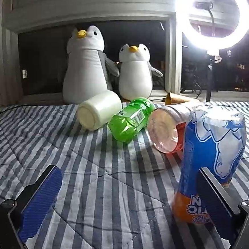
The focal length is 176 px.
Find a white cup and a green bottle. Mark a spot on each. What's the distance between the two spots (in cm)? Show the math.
White cup: at (100, 113), depth ~ 39.1 cm
Green bottle: at (132, 119), depth ~ 33.6 cm
Gap in the image plane ~ 7.0 cm
Depth gap = 39.1 - 33.6 = 5.5 cm
Distance = sqrt(gap in the image plane**2 + depth gap**2) = sqrt(7.0**2 + 5.5**2) = 8.9 cm
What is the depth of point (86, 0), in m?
0.53
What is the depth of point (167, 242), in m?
0.15
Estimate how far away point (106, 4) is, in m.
0.54
